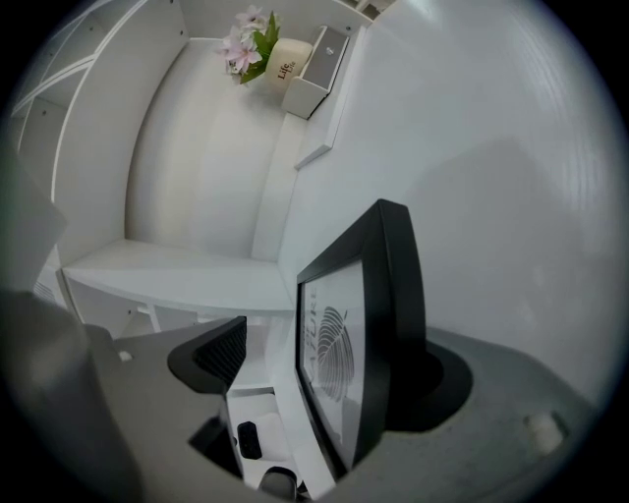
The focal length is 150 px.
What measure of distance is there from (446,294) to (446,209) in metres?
0.050

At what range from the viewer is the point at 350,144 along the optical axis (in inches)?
6.77

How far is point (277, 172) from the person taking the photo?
37.2 cm

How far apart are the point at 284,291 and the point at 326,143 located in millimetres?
289

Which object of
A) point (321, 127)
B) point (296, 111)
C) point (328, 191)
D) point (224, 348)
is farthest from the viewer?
point (296, 111)

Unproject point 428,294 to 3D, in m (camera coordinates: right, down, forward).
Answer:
(0.071, 0.028, 0.075)

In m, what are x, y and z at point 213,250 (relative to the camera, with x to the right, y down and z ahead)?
(-0.292, 0.003, 0.398)

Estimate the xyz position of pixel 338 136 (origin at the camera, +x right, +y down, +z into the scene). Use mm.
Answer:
(44, -182, 203)

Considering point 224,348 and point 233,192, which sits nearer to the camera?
point 224,348

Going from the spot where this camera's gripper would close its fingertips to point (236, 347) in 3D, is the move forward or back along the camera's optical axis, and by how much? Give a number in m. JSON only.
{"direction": "back", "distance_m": 0.025}

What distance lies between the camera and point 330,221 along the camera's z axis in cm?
19.3

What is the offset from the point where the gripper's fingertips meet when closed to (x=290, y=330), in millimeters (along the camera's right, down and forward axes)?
(-33, 102, 153)

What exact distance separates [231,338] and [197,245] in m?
0.426

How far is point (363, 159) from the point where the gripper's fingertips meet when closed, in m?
0.172

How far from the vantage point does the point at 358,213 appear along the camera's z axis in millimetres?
146

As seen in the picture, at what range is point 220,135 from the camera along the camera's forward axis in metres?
0.309

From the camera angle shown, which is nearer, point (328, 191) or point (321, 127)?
point (328, 191)

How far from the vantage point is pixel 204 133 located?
0.291 meters

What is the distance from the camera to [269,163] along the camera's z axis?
1.253 ft

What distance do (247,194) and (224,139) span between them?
6.64 inches

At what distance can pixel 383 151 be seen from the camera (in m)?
0.120

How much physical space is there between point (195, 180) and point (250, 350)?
0.526 m

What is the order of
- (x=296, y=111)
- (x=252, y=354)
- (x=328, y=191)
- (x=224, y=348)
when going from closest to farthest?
(x=224, y=348) → (x=328, y=191) → (x=296, y=111) → (x=252, y=354)

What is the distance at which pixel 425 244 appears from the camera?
82 mm

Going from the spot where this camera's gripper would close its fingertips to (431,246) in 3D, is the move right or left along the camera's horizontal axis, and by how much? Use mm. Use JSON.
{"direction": "right", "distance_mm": 82}

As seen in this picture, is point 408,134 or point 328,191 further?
point 328,191

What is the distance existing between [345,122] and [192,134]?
408 mm
